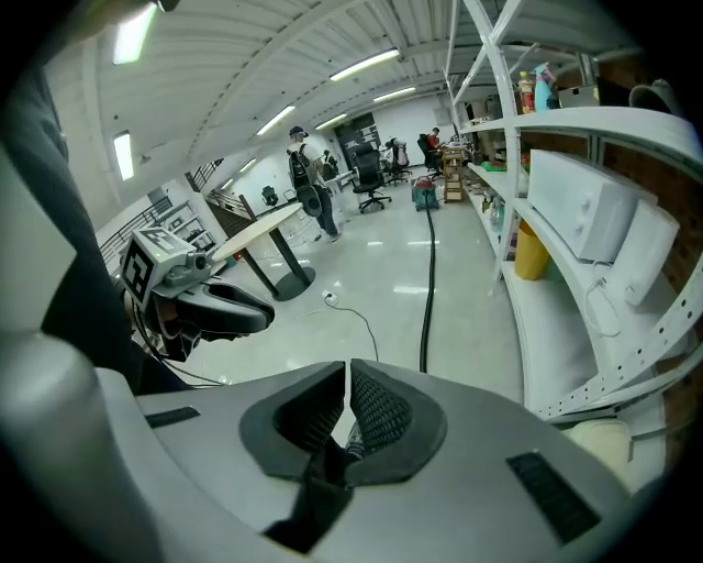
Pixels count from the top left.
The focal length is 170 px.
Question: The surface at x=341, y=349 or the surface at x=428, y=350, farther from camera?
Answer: the surface at x=341, y=349

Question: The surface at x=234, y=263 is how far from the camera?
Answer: ~358 cm

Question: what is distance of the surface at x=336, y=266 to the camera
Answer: ~189 cm

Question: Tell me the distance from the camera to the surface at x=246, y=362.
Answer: ~124 cm

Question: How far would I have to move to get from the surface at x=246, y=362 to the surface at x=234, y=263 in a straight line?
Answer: ~320 cm

